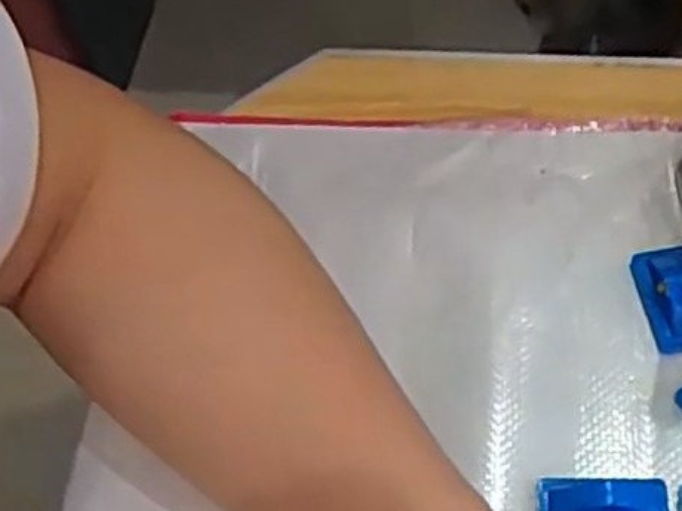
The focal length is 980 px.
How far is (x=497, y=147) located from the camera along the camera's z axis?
0.413m

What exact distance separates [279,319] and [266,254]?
0.090ft

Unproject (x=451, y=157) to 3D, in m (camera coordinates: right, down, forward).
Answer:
(0.047, -0.041, 0.414)

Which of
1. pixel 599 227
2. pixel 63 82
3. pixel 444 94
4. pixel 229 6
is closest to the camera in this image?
pixel 63 82

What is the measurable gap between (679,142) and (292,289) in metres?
0.187

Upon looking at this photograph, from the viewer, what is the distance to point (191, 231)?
33.4 cm

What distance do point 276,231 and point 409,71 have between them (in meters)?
0.142

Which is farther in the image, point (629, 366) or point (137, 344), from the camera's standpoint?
point (629, 366)

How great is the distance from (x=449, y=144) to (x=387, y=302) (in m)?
0.085

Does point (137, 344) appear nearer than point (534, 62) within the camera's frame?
Yes

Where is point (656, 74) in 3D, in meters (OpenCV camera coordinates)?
(0.140, -0.080, 0.432)

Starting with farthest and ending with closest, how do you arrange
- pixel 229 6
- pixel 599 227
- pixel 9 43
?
pixel 229 6, pixel 599 227, pixel 9 43

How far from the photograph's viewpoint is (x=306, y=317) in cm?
31.8

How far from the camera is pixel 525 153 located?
40.9cm

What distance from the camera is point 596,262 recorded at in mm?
370

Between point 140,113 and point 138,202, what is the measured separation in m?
0.034

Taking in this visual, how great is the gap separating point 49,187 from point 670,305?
21.8 cm

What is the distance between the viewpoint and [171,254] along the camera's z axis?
33.0 centimetres

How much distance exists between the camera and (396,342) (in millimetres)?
360

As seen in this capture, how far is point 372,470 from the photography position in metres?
0.276

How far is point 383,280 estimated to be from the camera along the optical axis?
0.382 meters

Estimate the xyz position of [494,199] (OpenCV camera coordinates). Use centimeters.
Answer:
(6.2, -2.3, 39.3)

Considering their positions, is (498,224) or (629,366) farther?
(498,224)
